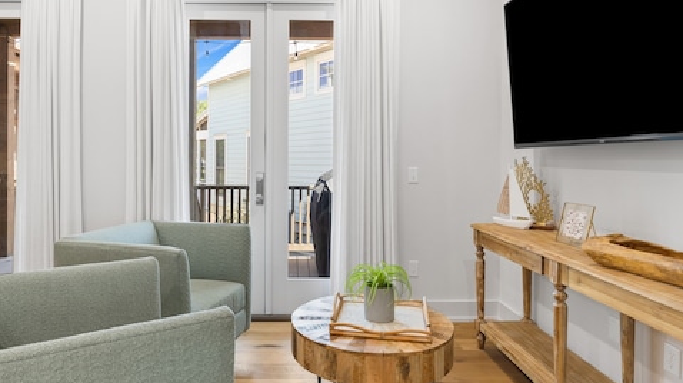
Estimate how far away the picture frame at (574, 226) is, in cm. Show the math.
Edge pixels: (576, 202), (576, 245)
Physical size ≈ 20.5 cm
Size in pixels = 245 − 202 = 43 px
Focal length ≈ 450 px
Distance from the camera = focal length × physical size / size in pixels = 450 × 20.5 / 43 = 214.5 cm
